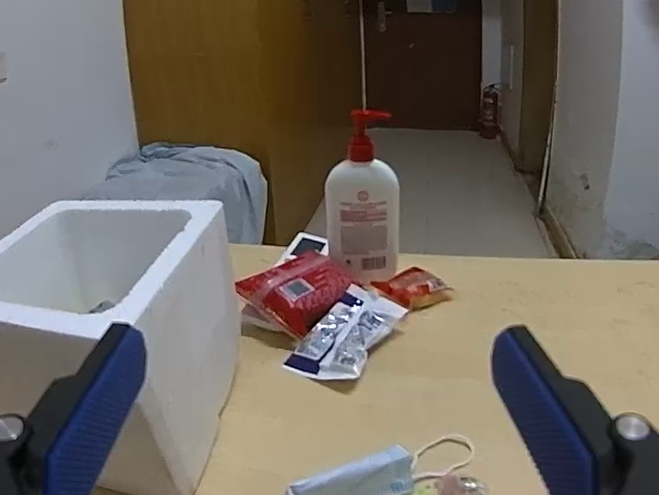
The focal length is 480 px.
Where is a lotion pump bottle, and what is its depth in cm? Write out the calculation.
Pixel: (361, 190)
Endpoints: (325, 196), (399, 196)
Apparent size = 399 - 325 = 74 px
Physical size ≈ 8.1 cm
Distance from the camera = focal length · physical size / apparent size = 480 · 8.1 / 74 = 52.5 cm
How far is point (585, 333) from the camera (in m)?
0.42
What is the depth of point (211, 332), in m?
0.34
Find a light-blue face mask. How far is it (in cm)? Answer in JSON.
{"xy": [387, 473], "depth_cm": 27.8}
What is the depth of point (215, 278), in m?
0.35
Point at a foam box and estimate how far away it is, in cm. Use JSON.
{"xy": [85, 267], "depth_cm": 39.7}
